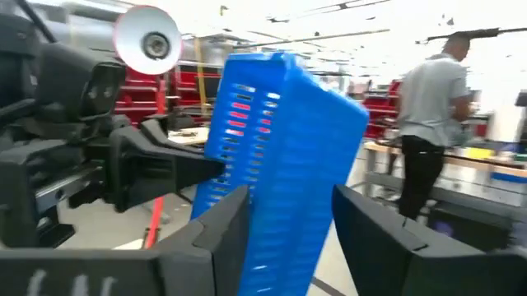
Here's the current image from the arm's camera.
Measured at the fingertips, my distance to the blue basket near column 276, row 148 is 2cm.
